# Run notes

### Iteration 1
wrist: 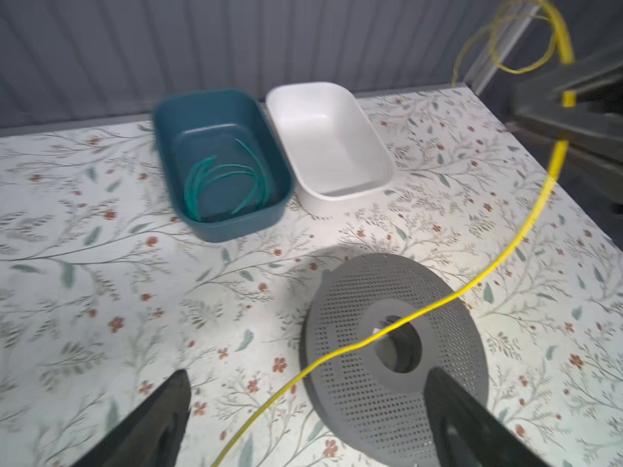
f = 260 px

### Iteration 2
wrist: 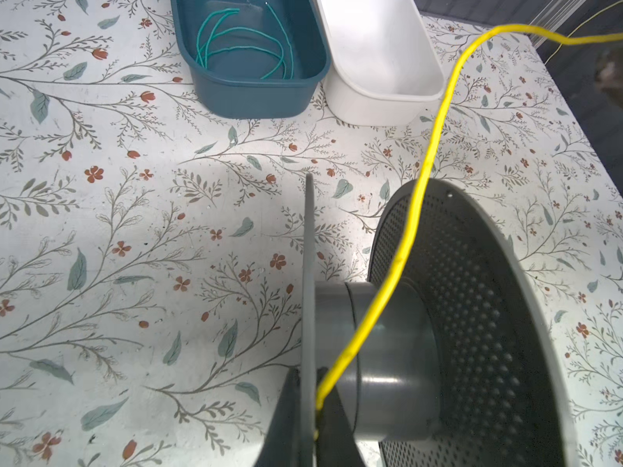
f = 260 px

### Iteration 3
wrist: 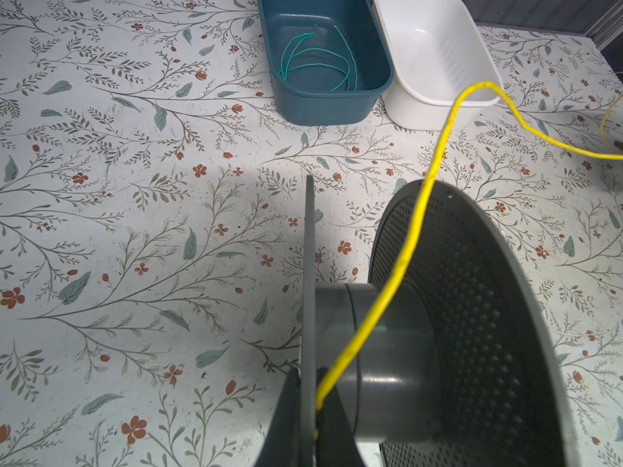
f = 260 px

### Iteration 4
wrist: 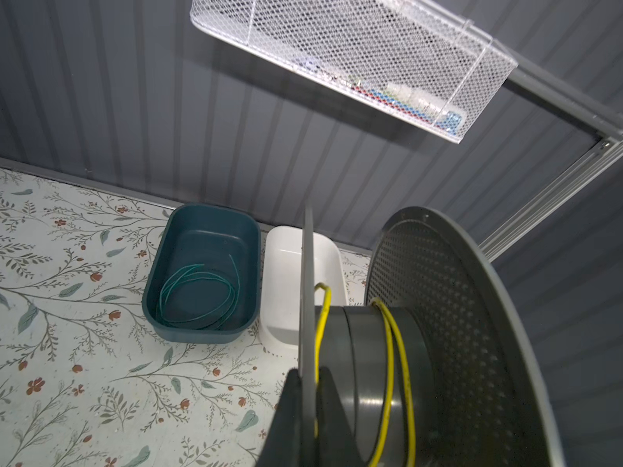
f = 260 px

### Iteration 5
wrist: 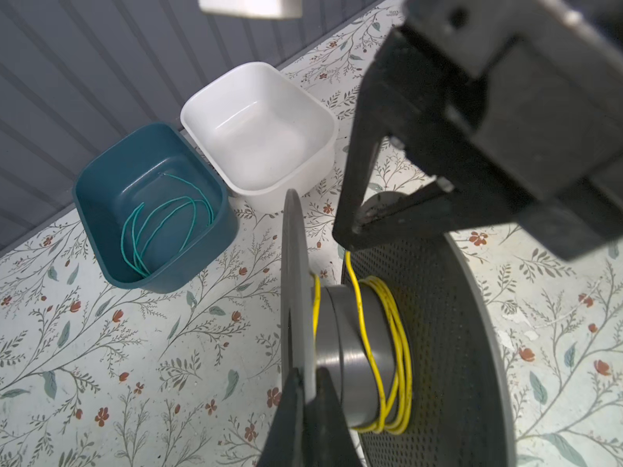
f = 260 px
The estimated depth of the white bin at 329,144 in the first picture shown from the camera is 51 cm.
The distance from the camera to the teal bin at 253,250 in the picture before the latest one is 52 cm.
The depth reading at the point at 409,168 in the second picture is 37 cm.
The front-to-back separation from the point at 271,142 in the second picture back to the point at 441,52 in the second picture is 17 cm.
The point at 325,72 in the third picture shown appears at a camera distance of 41 cm.
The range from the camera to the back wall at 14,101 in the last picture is 36 cm.
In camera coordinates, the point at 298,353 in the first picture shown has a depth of 32 cm.
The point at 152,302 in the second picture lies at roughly 23 cm from the camera.
